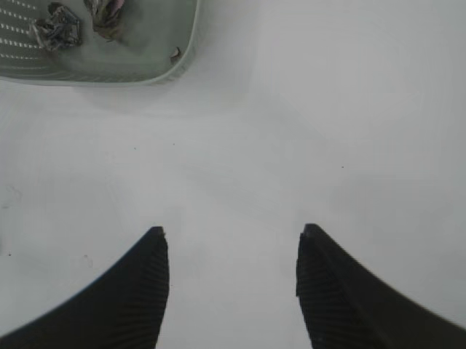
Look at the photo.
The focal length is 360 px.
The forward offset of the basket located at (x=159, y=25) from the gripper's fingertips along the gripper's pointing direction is 22.4 centimetres.
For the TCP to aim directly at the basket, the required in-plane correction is 5.6 centimetres left and 5.2 centimetres up.
